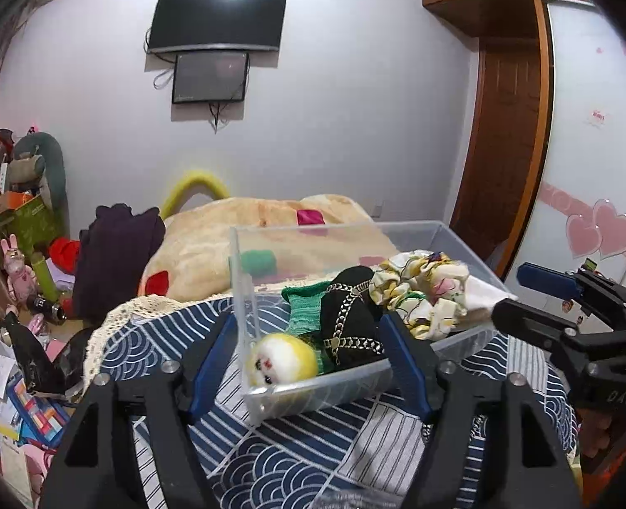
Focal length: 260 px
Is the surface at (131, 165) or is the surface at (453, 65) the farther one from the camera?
the surface at (453, 65)

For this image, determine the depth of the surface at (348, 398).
6.9 inches

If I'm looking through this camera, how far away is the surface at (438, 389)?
2.6 inches

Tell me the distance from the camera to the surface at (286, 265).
10.8 inches

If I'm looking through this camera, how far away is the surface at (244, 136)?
51.8 inches

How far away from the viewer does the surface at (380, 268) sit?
8.9 inches

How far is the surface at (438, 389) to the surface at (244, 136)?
59.1 inches

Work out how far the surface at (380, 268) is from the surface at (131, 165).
59.3 inches

